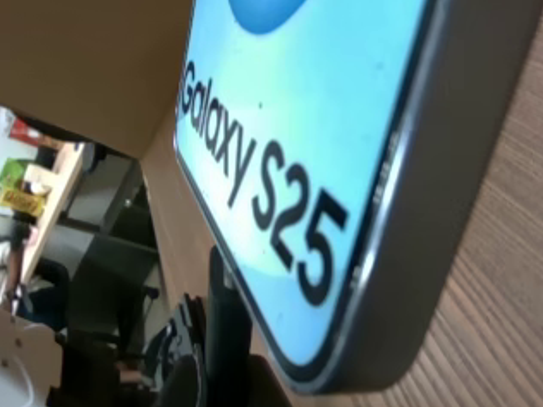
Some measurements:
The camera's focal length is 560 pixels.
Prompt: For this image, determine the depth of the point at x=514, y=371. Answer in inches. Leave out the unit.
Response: 10.6

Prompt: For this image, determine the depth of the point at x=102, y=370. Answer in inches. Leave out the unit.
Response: 16.2

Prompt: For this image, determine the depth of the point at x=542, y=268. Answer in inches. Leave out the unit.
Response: 10.8

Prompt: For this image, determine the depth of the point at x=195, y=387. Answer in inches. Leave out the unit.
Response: 3.1

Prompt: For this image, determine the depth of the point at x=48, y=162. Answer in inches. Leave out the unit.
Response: 93.9

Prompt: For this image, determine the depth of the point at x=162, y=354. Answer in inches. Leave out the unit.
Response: 20.0

